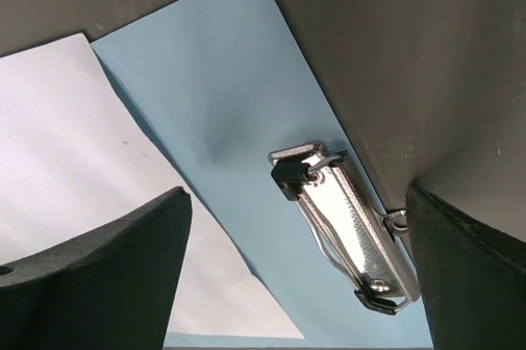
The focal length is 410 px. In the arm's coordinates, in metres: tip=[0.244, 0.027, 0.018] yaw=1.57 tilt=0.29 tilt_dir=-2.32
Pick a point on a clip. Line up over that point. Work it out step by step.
Clip: at (345, 230)
Where the gripper would land: (299, 190)
Error right in the image ≈ 0.018 m
Error up in the image ≈ -0.022 m
Image right, in the arm's axes = (cos(yaw), sin(yaw)) = (cos(1.57), sin(1.57)) = (0.001, 1.000)
Image up, in the arm's axes = (-sin(yaw), cos(yaw)) = (-1.000, 0.001)
Move = error right × image right + error up × image up = 0.018 × (0.001, 1.000) + (-0.022) × (-1.000, 0.001) = (0.022, 0.018) m
New position = tip + move = (0.244, 0.027) + (0.022, 0.018) = (0.266, 0.045) m
Length of the move = √(0.022² + 0.018²) = 0.028 m
Lined up to begin with (within 0.02 m)? 0.028 ≥ 0.02, so no
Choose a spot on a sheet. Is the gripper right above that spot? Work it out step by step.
Sheet: at (59, 136)
Where the gripper would land: (299, 190)
Error right in the image ≈ -0.104 m
Error up in the image ≈ 0.002 m
Image right, in the arm's axes = (cos(yaw), sin(yaw)) = (cos(1.57), sin(1.57)) = (0.001, 1.000)
Image up, in the arm's axes = (-sin(yaw), cos(yaw)) = (-1.000, 0.001)
Move = error right × image right + error up × image up = -0.104 × (0.001, 1.000) + 0.002 × (-1.000, 0.001) = (-0.002, -0.104) m
New position = tip + move = (0.244, 0.027) + (-0.002, -0.104) = (0.242, -0.077) m
Length of the move = √((-0.002)² + (-0.104)²) = 0.104 m
Lined up (within 0.02 m)? 0.104 ≥ 0.02, so no
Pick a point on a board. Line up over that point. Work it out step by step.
Board: at (225, 74)
Where the gripper would land: (299, 190)
Error right in the image ≈ -0.026 m
Error up in the image ≈ 0.042 m
Image right, in the arm's axes = (cos(yaw), sin(yaw)) = (cos(1.57), sin(1.57)) = (0.001, 1.000)
Image up, in the arm's axes = (-sin(yaw), cos(yaw)) = (-1.000, 0.001)
Move = error right × image right + error up × image up = -0.026 × (0.001, 1.000) + 0.042 × (-1.000, 0.001) = (-0.042, -0.026) m
New position = tip + move = (0.244, 0.027) + (-0.042, -0.026) = (0.202, 0.001) m
Length of the move = √((-0.042)² + (-0.026)²) = 0.049 m
Lined up to begin with (within 0.02 m)? 0.049 ≥ 0.02, so no
